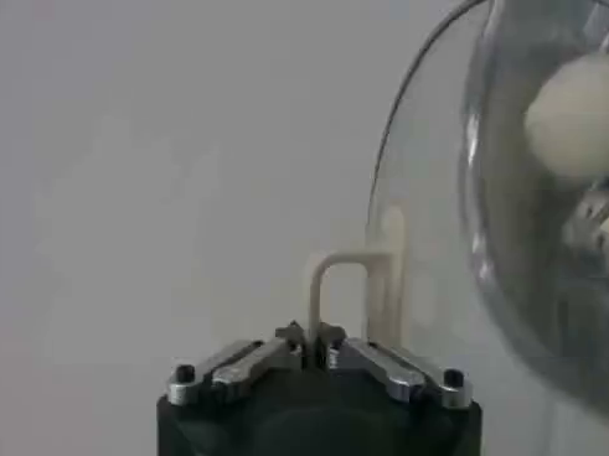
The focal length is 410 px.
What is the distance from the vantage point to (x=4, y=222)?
44.9 centimetres

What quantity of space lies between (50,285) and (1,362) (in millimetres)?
110

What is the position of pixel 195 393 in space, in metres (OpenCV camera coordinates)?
(-0.032, 0.049, 0.119)

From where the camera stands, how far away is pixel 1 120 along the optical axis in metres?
0.445

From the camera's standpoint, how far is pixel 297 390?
0.129 metres

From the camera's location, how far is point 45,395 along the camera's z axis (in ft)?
1.515

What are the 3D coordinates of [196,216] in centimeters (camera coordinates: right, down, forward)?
(-12.1, -1.3, 45.3)

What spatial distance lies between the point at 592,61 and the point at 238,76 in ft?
1.045

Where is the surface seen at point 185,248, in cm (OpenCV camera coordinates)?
(-13.4, 2.3, 45.5)

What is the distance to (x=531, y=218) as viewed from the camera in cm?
27.4

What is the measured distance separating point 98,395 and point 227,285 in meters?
0.201

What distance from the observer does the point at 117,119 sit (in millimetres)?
443

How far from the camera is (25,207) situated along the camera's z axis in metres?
0.448

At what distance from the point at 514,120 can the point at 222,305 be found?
0.336 m

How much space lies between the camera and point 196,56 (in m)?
0.440

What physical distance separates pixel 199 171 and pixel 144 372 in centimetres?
24.0

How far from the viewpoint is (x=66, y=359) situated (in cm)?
45.9

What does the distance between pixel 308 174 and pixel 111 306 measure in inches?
10.61
